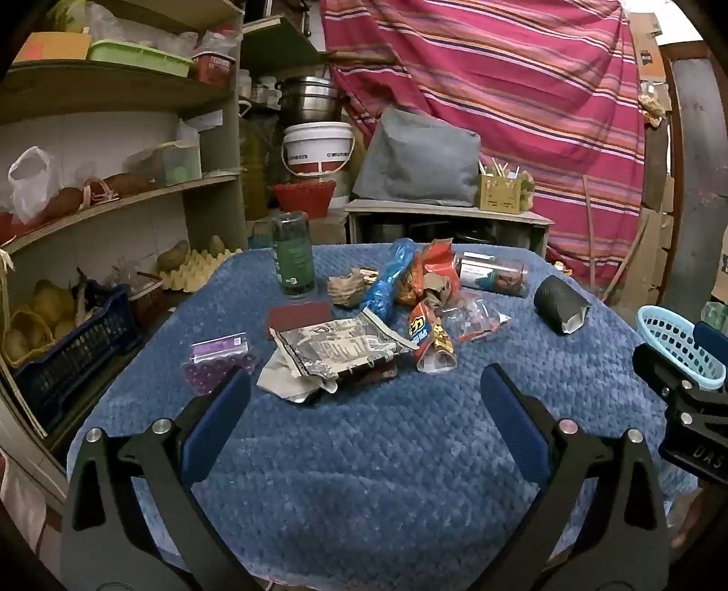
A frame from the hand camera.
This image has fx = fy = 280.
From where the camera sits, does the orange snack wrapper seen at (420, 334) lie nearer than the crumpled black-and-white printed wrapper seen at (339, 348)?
No.

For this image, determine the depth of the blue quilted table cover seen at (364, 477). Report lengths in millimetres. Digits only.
166

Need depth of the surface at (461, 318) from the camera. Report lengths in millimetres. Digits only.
352

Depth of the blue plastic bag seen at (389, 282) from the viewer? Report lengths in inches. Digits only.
14.2

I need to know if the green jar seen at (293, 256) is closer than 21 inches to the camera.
Yes.

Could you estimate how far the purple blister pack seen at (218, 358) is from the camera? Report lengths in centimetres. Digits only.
27.3

